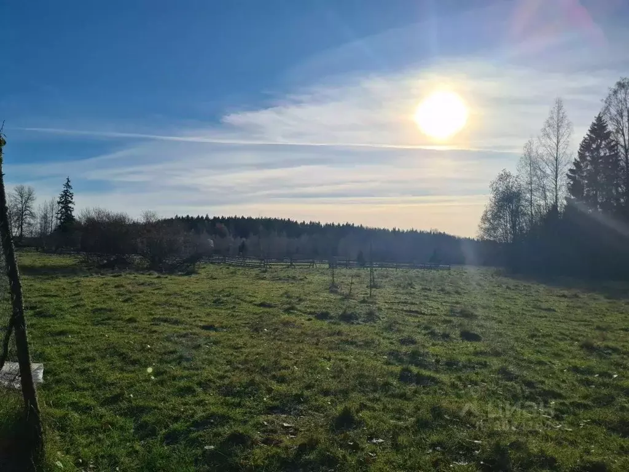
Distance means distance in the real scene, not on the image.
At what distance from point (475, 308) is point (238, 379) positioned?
13.8 m

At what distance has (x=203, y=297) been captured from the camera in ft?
64.8

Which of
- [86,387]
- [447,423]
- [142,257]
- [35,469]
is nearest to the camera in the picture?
[35,469]

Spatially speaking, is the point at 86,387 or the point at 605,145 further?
the point at 605,145

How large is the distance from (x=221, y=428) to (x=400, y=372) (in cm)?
436

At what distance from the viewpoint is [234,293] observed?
21.2m

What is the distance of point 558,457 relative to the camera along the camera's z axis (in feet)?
18.5

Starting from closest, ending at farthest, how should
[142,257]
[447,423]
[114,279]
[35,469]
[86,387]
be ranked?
[35,469] < [447,423] < [86,387] < [114,279] < [142,257]

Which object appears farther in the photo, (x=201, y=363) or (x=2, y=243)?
(x=201, y=363)

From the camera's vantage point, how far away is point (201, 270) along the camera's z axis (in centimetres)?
3709

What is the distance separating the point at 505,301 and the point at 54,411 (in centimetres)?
2087

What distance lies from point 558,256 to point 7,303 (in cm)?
4680

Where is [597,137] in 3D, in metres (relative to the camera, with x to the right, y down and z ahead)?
(28.43, -9.91, 43.44)

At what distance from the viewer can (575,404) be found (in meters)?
7.86

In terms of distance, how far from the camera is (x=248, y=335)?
12.6 m

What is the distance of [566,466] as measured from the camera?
5.46 meters

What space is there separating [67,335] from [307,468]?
30.5 ft

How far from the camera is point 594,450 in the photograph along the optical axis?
19.5 feet

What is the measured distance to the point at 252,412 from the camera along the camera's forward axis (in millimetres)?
7129

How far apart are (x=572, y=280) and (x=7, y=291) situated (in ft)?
133

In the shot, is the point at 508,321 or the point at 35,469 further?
the point at 508,321

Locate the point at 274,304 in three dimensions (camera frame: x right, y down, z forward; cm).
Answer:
(-168, 291, 1838)

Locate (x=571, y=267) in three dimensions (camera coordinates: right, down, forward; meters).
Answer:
(24.50, 2.96, 41.19)
